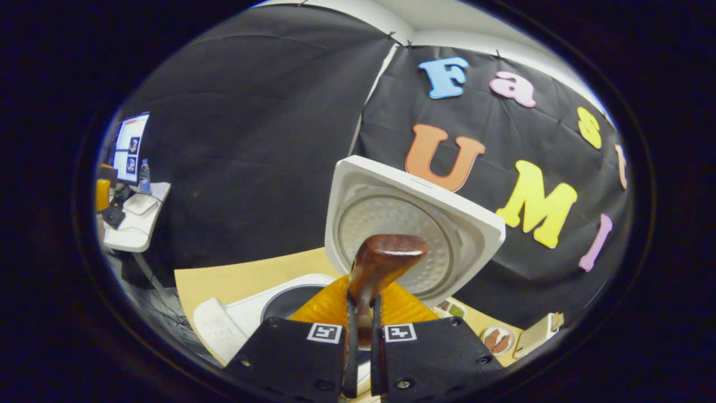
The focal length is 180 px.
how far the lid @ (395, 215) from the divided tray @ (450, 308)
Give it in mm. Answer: about 540 mm
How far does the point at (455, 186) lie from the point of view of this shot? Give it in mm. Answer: about 679 mm
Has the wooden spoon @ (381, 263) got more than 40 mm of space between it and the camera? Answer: yes
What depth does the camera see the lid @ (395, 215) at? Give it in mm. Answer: about 224 mm
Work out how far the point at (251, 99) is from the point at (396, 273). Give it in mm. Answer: about 1074 mm
